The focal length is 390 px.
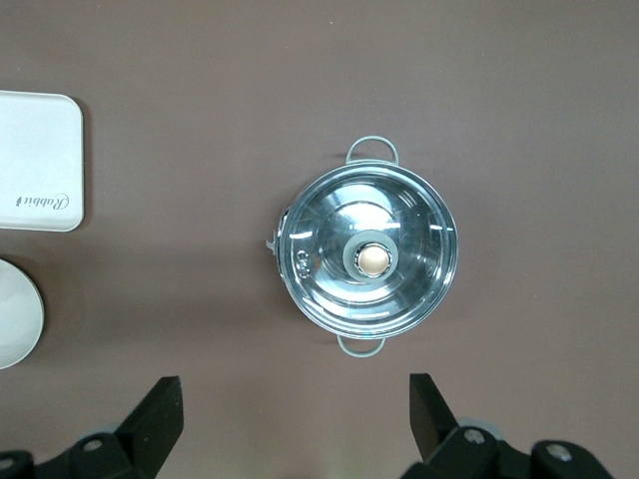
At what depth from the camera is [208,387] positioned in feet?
2.246

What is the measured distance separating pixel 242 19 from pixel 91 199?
38.3cm

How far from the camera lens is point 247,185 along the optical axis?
0.639m

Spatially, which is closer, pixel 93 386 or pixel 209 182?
pixel 209 182

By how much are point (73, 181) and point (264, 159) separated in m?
0.318

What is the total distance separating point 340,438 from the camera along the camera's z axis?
27.50 inches

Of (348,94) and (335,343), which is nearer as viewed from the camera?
(348,94)

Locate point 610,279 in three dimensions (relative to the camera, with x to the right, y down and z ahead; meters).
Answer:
(0.500, 0.067, 0.663)

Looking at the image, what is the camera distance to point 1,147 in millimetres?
625

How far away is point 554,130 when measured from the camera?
2.066ft

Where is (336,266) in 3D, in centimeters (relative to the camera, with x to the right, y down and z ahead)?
(2.3, 3.9, 59.1)

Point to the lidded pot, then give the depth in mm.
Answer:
(367, 258), 468 mm

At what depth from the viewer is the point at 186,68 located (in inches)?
24.20

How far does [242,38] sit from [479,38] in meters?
0.379

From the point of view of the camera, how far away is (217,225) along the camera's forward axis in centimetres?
64.8

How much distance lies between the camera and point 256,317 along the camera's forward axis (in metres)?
0.669

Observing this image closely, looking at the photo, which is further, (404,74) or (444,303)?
(444,303)

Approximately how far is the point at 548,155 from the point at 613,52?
7.31 inches
